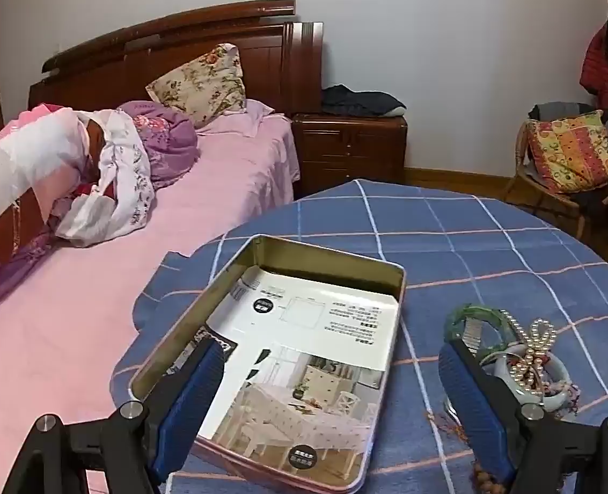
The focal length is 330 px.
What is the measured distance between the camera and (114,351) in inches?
16.72

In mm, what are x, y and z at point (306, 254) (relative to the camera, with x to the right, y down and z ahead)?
(2, 7, 313)

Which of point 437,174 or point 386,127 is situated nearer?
point 386,127

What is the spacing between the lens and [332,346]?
0.263m

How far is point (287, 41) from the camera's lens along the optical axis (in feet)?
4.518

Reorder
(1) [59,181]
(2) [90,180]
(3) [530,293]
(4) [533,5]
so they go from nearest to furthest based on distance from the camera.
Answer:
(3) [530,293], (1) [59,181], (2) [90,180], (4) [533,5]

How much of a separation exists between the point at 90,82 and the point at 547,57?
108.13 inches

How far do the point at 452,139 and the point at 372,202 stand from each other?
1.656 metres

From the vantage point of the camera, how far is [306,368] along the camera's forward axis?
24.6 centimetres

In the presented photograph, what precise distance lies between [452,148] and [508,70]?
0.630 metres

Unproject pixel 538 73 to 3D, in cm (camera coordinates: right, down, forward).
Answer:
(140.2, -108.2, 143.5)

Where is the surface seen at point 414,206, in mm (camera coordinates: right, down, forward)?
(153, -56, 442)

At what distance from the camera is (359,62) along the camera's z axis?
1.585m

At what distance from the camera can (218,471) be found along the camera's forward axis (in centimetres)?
17.3

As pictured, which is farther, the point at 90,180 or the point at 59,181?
the point at 90,180

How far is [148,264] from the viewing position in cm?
60.4

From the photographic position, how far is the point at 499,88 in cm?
154.6

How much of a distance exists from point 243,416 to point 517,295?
29.1 cm

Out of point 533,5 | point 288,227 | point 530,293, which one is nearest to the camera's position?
point 530,293

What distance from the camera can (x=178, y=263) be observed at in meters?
0.580

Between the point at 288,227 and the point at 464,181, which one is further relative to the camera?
the point at 464,181

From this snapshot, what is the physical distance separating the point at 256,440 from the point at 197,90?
1.454m

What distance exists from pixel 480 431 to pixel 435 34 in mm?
1949
